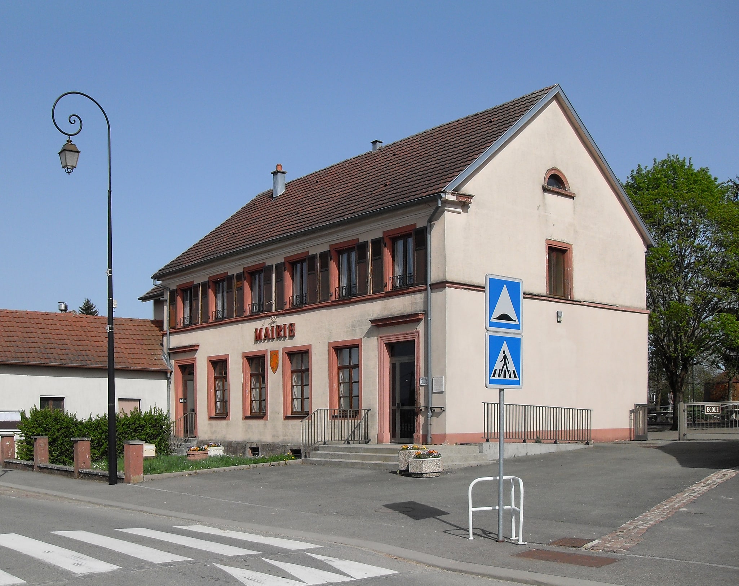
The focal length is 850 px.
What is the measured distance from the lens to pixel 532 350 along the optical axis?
22.9 meters

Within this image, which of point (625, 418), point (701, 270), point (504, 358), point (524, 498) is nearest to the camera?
point (504, 358)

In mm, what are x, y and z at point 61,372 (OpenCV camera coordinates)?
(-10889, 2819, 30188)

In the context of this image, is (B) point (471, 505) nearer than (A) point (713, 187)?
Yes

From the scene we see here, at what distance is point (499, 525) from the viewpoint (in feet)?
34.4

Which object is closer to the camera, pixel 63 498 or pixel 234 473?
pixel 63 498

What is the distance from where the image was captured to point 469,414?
21.5 m

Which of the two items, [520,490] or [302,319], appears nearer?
[520,490]

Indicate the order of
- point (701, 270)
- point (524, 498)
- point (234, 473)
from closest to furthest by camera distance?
point (524, 498) → point (234, 473) → point (701, 270)

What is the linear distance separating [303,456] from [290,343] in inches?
163

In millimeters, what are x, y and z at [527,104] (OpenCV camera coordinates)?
(4449, -5311, 24062)

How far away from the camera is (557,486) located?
1553cm

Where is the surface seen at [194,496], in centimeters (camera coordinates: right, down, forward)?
(-343, 400, 1680)

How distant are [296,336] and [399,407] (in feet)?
16.4

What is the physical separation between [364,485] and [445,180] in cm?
827

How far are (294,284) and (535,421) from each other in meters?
8.80

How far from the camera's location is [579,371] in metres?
24.3

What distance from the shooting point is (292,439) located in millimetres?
26219

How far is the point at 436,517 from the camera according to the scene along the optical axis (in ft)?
42.0

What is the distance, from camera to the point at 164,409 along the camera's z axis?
108 feet

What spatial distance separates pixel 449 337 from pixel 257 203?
49.8ft

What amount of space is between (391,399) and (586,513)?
34.4 ft

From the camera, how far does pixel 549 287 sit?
940 inches
